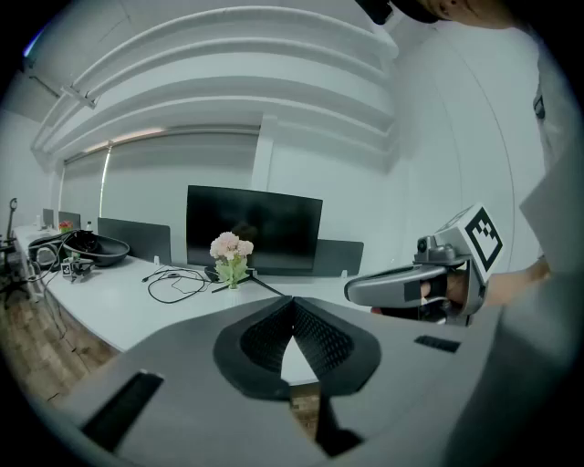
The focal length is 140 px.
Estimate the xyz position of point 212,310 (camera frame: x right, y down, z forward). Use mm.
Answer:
(-291, 289, 422)

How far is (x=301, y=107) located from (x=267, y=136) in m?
0.360

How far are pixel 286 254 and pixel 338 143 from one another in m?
0.831

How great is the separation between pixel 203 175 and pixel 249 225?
0.684 meters

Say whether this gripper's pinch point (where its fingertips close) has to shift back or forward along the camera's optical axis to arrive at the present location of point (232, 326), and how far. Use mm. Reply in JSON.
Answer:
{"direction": "back", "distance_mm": 56}

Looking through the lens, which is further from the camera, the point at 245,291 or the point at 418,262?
the point at 245,291

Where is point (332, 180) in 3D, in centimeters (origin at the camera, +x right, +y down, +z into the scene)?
(26.8, -34.1, 85.5)

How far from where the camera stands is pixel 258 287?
25.08 inches

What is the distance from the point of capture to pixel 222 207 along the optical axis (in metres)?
0.542

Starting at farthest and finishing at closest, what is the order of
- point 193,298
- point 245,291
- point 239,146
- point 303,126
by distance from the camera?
point 239,146, point 303,126, point 245,291, point 193,298

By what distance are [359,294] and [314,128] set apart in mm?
1027

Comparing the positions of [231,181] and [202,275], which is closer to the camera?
[202,275]

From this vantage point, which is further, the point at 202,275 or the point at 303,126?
the point at 303,126

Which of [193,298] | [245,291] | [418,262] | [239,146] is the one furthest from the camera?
[239,146]

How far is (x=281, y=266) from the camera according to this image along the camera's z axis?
2.098 ft

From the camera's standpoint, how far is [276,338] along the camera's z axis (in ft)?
0.244

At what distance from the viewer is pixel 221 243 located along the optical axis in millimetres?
393

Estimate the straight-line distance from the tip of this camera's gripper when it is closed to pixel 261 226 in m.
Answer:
0.505

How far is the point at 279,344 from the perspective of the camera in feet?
0.256

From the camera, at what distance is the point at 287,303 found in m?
0.093

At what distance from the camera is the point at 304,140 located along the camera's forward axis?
799 mm

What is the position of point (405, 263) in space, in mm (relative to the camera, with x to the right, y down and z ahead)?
(800, 221, 795)

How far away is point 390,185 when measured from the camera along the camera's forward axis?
36.41 inches

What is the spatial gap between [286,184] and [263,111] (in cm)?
52.8

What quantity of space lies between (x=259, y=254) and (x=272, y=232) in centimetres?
12.0

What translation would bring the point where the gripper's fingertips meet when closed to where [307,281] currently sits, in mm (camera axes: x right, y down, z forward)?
(86, 237, 663)

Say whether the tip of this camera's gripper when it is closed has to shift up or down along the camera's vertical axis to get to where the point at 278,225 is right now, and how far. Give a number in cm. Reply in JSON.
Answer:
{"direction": "up", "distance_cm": 8.0}
